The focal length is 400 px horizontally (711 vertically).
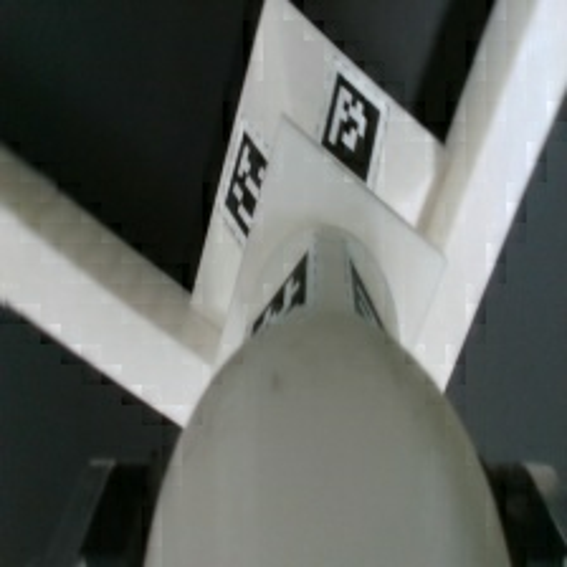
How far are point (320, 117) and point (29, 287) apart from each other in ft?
0.40

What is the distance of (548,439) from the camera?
8.33 inches

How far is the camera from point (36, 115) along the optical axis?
0.17 meters

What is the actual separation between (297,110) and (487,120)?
73 mm

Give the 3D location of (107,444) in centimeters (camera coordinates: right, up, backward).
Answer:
(-9.4, -4.8, -20.9)

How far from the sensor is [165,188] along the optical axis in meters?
0.18

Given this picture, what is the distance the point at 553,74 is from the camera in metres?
0.14

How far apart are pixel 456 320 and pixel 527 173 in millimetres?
41

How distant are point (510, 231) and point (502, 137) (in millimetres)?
48

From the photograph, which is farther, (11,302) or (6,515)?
(6,515)

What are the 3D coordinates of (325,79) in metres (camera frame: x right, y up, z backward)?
(0.015, 0.045, -0.161)

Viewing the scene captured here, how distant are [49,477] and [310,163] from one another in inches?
7.10

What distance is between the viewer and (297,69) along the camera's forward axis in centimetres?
16.0

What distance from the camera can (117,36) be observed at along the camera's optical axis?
0.556 ft

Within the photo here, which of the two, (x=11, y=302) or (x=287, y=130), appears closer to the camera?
(x=287, y=130)

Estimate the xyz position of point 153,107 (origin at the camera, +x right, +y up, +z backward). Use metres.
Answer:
(-0.059, 0.042, -0.175)

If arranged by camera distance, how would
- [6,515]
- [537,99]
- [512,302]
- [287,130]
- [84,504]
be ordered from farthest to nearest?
[6,515] > [512,302] > [537,99] > [287,130] > [84,504]

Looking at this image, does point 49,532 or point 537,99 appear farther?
point 49,532

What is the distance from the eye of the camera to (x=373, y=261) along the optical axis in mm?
120

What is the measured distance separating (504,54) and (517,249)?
2.40 inches

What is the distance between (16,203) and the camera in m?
0.16

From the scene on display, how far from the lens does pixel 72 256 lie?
162 millimetres

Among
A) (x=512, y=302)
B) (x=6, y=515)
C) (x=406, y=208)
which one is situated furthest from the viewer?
(x=6, y=515)
